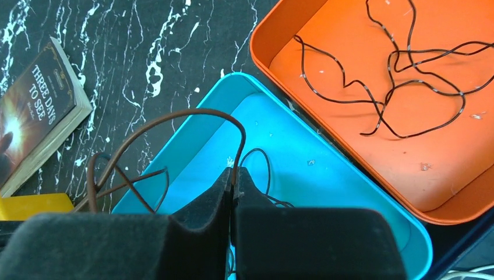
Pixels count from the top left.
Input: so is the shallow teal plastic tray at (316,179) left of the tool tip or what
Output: No.
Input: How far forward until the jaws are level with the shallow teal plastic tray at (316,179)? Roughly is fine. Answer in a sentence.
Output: The shallow teal plastic tray at (316,179) lies ahead of the gripper tips, along the gripper axis, by 0.03 metres.
